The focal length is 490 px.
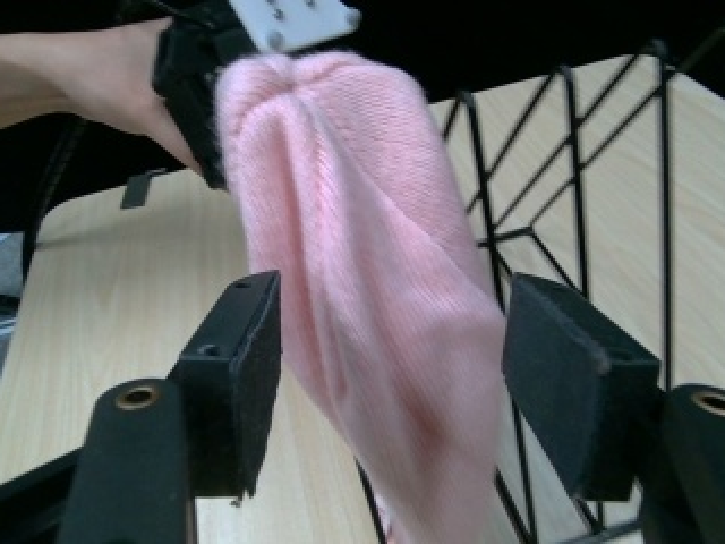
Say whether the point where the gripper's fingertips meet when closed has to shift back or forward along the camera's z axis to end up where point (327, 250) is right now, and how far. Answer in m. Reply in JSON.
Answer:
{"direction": "forward", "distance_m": 0.022}

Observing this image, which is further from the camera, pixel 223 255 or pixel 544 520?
pixel 223 255

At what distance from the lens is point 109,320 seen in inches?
13.54

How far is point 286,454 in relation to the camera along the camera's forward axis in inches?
10.46

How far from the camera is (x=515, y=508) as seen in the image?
0.770 feet

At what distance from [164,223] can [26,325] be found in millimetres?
127

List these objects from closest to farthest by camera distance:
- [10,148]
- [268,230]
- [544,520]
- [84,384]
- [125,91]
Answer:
1. [268,230]
2. [544,520]
3. [125,91]
4. [84,384]
5. [10,148]

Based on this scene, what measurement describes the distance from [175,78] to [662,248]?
314 millimetres

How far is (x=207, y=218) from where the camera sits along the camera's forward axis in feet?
1.33

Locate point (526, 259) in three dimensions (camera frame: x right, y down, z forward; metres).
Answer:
(0.110, -0.008, 0.336)

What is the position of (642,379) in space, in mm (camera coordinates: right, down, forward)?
(39, 15, 70)

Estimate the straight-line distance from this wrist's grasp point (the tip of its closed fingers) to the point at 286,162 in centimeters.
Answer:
5.3

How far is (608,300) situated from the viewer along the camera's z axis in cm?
30.8

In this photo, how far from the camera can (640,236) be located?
34.0 cm

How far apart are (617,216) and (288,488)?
0.935ft

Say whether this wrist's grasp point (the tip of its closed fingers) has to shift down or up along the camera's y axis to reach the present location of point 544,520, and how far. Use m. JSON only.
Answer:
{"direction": "down", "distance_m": 0.109}

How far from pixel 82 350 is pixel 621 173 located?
0.42 m

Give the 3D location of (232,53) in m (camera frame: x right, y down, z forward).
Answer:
(-0.067, -0.112, 0.248)

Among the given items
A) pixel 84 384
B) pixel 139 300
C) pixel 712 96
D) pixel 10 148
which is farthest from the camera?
pixel 10 148

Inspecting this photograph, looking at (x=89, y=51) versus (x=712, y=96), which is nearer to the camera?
(x=89, y=51)

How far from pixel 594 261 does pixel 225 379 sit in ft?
1.03

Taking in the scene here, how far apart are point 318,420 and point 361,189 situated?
0.18 m

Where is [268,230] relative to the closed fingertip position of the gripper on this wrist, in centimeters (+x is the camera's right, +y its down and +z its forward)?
(-3.2, -1.9, 3.0)

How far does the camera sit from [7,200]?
1.17 meters

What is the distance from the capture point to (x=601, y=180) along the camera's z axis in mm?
382

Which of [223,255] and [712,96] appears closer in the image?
[223,255]

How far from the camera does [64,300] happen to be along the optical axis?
1.187ft
